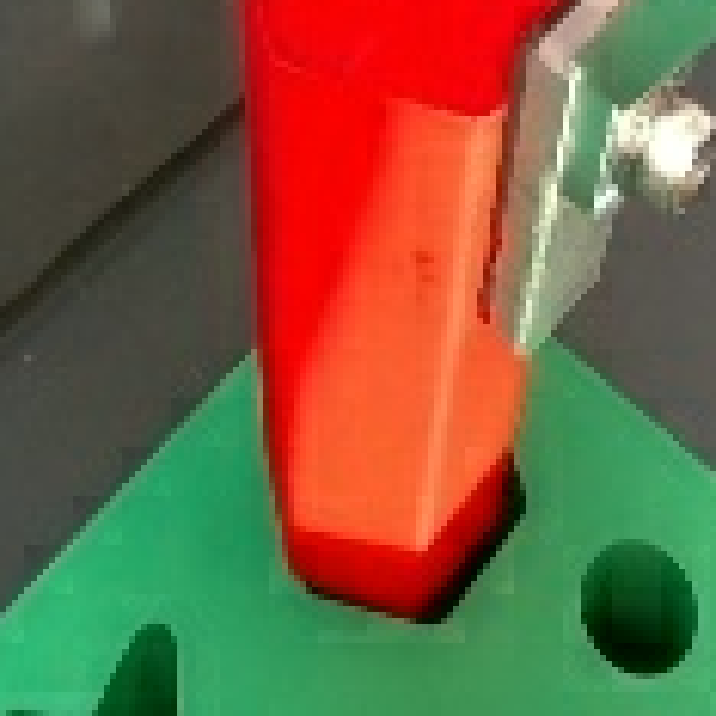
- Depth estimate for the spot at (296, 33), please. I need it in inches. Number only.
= 4.9
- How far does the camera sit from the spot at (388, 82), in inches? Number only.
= 4.7
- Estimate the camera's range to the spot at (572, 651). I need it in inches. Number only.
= 7.2
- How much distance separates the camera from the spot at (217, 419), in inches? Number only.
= 8.5
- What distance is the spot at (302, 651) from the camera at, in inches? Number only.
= 7.4
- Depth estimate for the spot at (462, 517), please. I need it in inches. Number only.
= 7.2
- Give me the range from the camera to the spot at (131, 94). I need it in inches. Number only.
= 12.4
